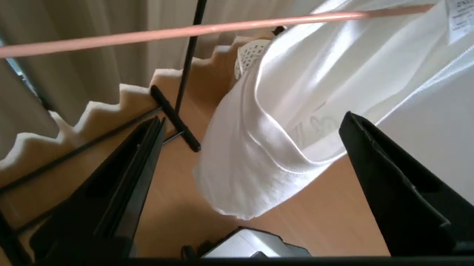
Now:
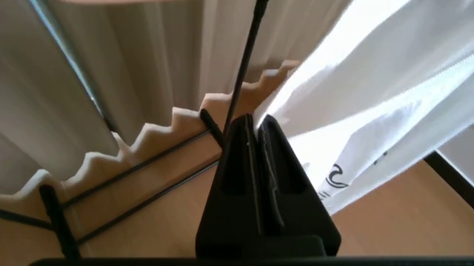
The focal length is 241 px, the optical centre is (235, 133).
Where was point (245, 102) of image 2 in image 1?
[197, 77]
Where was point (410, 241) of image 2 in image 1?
[344, 203]
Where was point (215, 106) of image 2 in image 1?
[165, 82]
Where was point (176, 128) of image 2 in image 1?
[125, 105]
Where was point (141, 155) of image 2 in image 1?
[86, 135]
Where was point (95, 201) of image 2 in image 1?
[35, 186]
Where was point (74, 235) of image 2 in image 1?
[11, 224]
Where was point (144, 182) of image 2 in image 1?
[91, 164]
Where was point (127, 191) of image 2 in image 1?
[73, 173]
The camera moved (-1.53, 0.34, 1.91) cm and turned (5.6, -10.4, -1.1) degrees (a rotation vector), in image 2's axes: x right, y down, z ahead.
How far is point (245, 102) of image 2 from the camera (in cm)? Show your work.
In image 1: (197, 77)
Lens distortion: small
With the camera's turn undone = (197, 77) rotated by (-5.6, 10.4, 1.1) degrees = (242, 102)
Parallax in x = 242 - 245 = -3 px, too small to triangulate
Estimated depth ~ 135.3 cm
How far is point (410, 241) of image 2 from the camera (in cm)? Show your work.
In image 1: (344, 203)
Lens distortion: small
With the camera's turn undone = (344, 203) rotated by (-5.6, 10.4, 1.1) degrees = (406, 242)
Parallax in x = 406 - 410 = -4 px, too small to triangulate
Estimated depth ~ 116.5 cm
